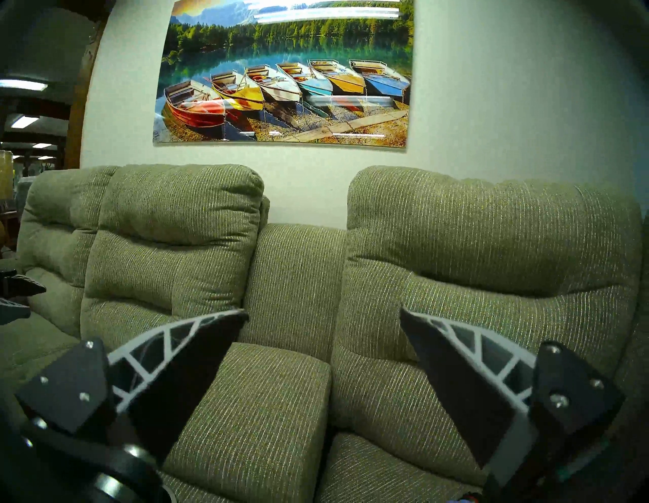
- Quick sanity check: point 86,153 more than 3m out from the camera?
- No
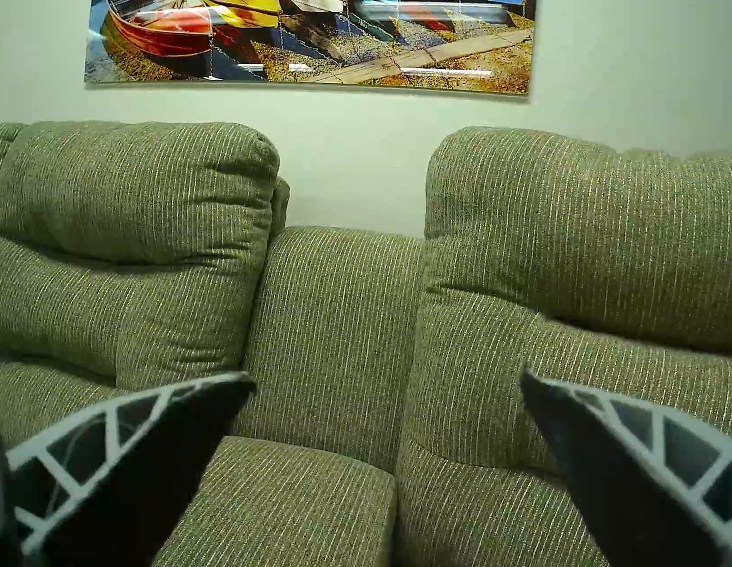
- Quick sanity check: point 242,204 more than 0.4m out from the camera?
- Yes
